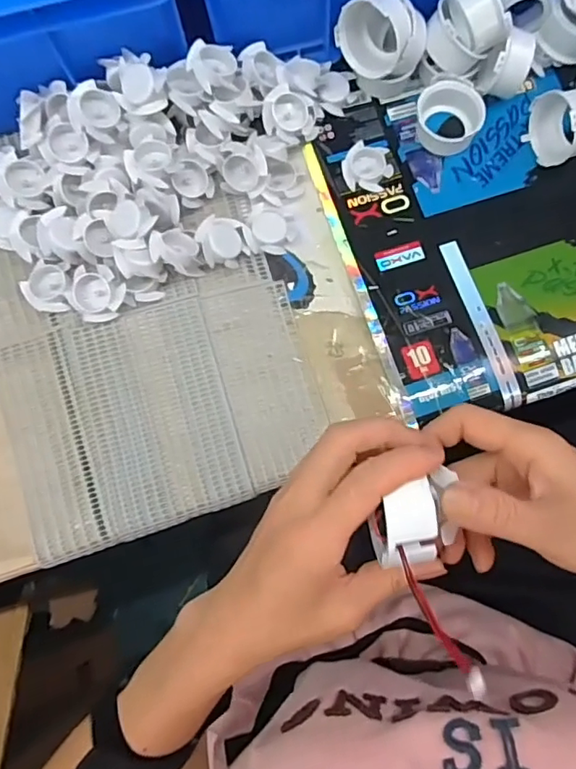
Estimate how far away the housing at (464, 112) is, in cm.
45.0
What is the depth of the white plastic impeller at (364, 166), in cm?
44.5
